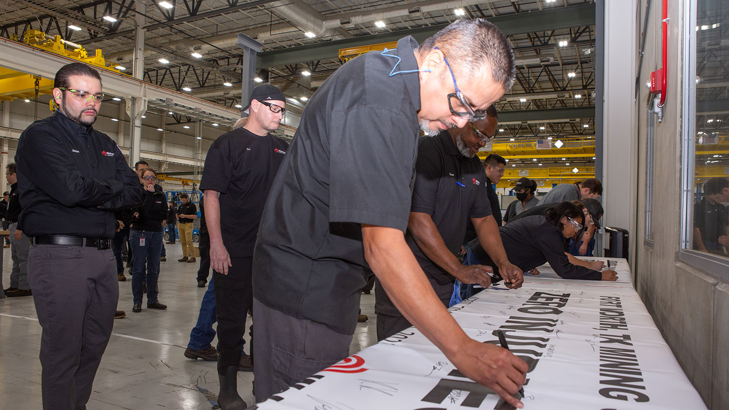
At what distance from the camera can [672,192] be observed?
2.04m

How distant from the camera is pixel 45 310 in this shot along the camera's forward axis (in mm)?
1686

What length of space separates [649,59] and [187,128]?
23.1m

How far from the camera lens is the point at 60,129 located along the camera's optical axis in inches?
71.1

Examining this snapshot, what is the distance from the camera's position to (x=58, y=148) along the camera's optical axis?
1729mm

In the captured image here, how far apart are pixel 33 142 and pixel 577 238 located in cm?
353

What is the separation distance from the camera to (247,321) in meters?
4.10

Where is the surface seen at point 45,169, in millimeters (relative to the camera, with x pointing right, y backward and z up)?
(-1156, -1691, 130)

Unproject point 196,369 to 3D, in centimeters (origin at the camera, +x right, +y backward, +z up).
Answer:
(-106, -296, -104)

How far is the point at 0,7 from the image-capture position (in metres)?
12.3

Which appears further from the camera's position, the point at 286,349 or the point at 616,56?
the point at 616,56

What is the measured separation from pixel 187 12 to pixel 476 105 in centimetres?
1255

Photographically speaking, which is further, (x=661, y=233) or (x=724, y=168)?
(x=661, y=233)

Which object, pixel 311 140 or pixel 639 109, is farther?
pixel 639 109

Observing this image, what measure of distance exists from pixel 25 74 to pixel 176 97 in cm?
276

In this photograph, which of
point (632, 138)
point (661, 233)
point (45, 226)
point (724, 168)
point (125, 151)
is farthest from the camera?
point (125, 151)

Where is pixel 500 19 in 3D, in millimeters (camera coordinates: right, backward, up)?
(2444, -8352, 3318)

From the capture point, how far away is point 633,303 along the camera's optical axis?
6.74 ft

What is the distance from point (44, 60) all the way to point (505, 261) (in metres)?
8.47

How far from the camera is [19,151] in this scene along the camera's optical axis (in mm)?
1794

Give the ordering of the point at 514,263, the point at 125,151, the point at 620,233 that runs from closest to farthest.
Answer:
1. the point at 514,263
2. the point at 620,233
3. the point at 125,151

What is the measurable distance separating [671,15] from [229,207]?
2.26 metres

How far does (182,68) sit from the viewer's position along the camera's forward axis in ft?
57.0
